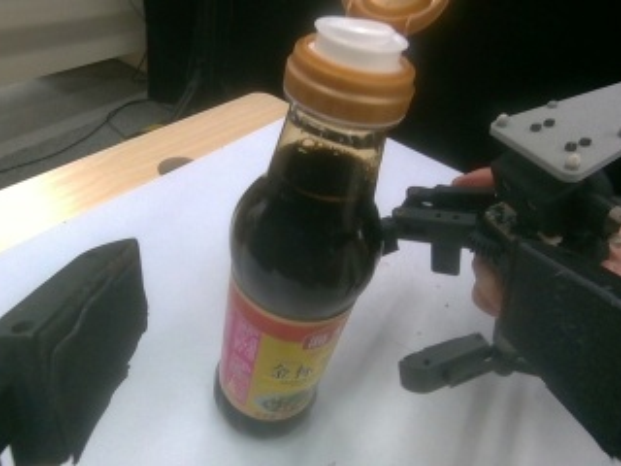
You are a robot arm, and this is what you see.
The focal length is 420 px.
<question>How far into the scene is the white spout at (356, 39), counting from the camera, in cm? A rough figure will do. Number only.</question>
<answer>12</answer>
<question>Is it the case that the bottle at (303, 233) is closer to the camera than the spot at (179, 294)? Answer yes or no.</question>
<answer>Yes.</answer>
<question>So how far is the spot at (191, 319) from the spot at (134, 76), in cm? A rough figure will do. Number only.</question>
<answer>203</answer>
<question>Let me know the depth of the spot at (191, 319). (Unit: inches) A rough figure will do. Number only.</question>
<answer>12</answer>
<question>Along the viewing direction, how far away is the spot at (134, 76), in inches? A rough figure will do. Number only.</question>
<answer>79</answer>
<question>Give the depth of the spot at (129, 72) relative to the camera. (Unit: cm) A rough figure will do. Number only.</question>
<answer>202</answer>
